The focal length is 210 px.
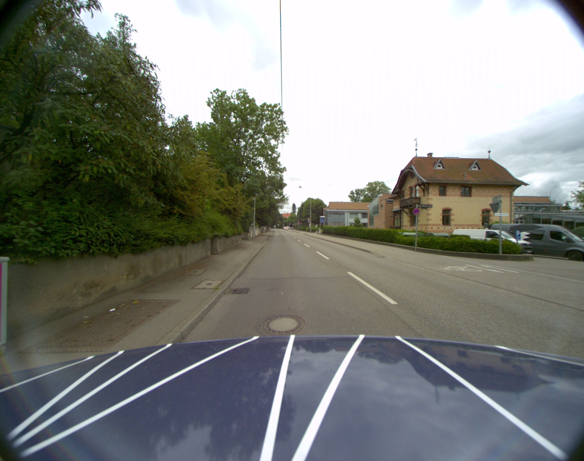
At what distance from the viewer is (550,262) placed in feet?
31.3

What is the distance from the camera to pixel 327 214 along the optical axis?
60.9 m

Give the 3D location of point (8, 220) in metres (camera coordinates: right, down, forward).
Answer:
(-3.75, -0.17, 2.71)

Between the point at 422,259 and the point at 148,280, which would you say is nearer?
the point at 148,280

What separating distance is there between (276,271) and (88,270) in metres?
5.30

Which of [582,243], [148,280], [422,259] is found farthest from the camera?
[582,243]

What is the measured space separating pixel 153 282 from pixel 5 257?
10.2 feet

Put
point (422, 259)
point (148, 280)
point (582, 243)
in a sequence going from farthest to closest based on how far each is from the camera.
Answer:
point (582, 243) → point (422, 259) → point (148, 280)

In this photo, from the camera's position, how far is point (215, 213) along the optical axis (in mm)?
12667

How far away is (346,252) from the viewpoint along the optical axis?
11.2 m

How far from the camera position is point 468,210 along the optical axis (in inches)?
980

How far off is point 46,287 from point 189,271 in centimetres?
423

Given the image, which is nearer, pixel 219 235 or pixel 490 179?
pixel 219 235

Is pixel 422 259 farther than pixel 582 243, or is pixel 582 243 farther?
pixel 582 243

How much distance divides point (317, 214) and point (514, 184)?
4656 cm

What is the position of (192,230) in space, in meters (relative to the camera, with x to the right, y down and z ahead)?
(-3.67, -0.09, 7.49)

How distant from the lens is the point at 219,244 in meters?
11.3

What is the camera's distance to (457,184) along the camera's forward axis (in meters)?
24.7

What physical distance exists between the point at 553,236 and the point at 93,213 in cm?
2551

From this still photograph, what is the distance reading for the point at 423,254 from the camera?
35.4 ft

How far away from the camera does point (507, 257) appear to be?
10310 mm

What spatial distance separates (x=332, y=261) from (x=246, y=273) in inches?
137

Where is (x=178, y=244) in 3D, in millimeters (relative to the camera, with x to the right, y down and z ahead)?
(-3644, 369, 6494)
